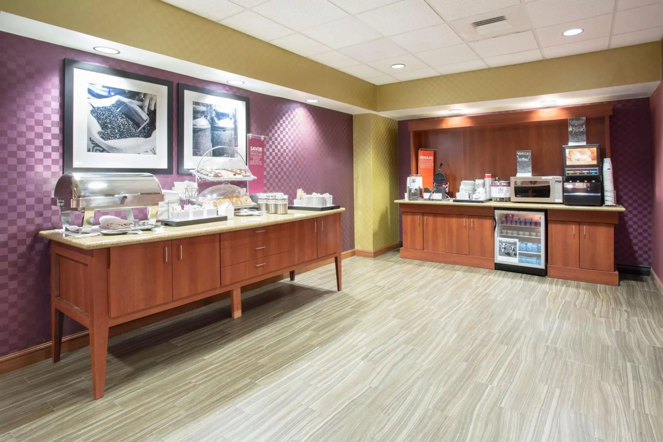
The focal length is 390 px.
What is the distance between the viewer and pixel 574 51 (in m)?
4.78

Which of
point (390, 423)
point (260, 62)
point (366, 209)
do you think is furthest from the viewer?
point (366, 209)

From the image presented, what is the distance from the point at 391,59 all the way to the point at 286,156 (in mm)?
1864

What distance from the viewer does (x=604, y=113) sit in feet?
17.1

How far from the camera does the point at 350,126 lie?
669cm

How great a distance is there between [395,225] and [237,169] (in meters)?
3.99

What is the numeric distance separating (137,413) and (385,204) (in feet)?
17.8

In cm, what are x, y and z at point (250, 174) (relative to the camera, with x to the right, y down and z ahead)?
(-91, -53, 438)

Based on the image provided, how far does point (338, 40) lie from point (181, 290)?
312cm

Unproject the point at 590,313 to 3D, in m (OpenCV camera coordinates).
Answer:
(2.61, 0.93, 3.91)

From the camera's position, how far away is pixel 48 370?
2879mm

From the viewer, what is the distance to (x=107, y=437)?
2.09 m

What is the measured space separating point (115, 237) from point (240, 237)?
1.06 m

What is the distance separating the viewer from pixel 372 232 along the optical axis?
6.70m

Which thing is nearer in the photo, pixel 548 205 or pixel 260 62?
pixel 260 62

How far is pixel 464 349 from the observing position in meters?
3.14

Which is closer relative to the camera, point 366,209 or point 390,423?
point 390,423

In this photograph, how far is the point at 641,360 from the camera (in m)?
2.90

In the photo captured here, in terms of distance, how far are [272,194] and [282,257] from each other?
99 centimetres

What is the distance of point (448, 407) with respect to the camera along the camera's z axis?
2350 millimetres

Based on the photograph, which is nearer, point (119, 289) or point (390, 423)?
point (390, 423)

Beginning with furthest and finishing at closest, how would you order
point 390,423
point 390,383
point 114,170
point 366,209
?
point 366,209 → point 114,170 → point 390,383 → point 390,423

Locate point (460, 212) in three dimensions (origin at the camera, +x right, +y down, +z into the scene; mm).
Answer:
(1996, -132, 6016)
